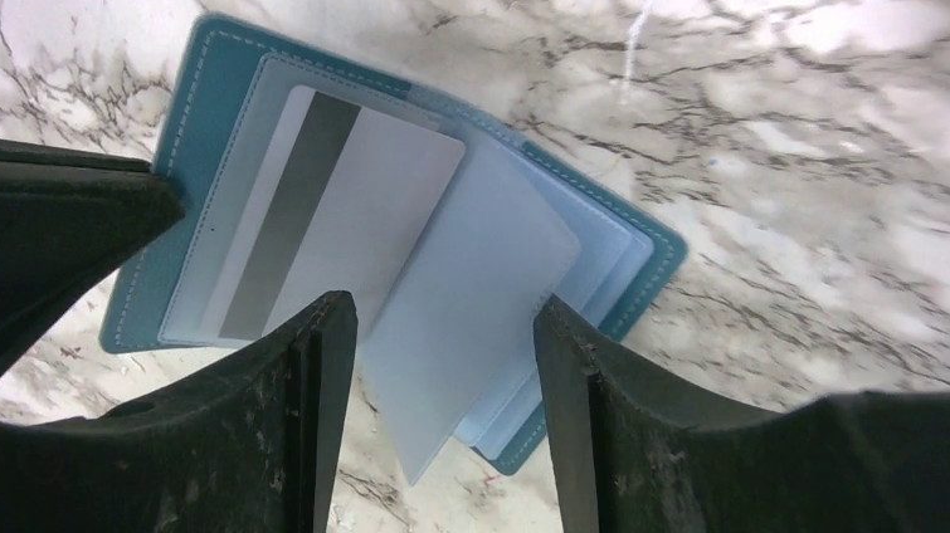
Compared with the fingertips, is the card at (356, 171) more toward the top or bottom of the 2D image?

Top.

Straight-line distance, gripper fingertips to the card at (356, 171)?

4.4 centimeters.

